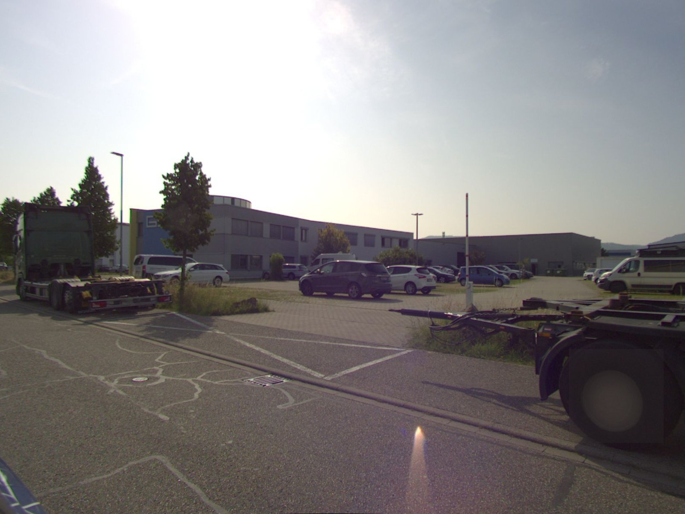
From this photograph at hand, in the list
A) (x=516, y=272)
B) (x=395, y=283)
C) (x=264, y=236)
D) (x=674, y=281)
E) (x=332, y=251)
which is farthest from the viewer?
(x=516, y=272)

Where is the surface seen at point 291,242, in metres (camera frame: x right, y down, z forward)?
(-5.91, -1.68, 49.45)

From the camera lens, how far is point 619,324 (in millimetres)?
3611

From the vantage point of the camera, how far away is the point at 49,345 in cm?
794

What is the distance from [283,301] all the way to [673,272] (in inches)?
870

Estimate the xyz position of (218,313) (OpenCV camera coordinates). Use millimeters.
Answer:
(-3612, 1602, 12391)

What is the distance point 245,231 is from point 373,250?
25363 mm

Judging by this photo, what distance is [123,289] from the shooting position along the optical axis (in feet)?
45.8

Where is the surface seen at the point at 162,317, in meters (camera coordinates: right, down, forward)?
(-5.27, 1.71, 12.41)

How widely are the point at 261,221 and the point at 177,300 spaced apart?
30.6m

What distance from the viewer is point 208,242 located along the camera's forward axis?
14.8m

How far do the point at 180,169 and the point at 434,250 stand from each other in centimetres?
6600

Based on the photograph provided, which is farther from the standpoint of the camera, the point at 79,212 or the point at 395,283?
the point at 395,283

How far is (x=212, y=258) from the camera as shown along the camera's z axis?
3962 cm

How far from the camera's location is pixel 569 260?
77842 mm

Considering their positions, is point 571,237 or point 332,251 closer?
point 332,251

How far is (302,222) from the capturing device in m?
51.5

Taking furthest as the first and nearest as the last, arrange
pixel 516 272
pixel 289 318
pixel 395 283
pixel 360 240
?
pixel 360 240, pixel 516 272, pixel 395 283, pixel 289 318

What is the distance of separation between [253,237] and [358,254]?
804 inches

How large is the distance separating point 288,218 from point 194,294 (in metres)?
34.7

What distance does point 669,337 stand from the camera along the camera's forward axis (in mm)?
3681

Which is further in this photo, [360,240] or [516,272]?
[360,240]

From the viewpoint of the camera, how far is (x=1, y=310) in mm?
14489
